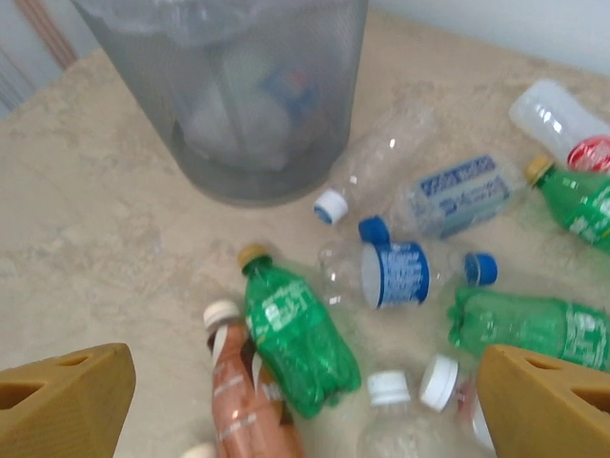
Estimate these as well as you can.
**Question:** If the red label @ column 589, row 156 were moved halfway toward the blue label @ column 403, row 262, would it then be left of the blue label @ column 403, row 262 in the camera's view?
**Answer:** no

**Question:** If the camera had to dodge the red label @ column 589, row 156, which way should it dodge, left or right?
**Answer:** left

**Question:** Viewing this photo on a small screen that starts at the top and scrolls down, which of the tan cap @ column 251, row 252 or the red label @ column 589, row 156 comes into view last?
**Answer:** the tan cap

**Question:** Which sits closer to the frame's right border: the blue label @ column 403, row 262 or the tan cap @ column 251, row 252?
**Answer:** the blue label

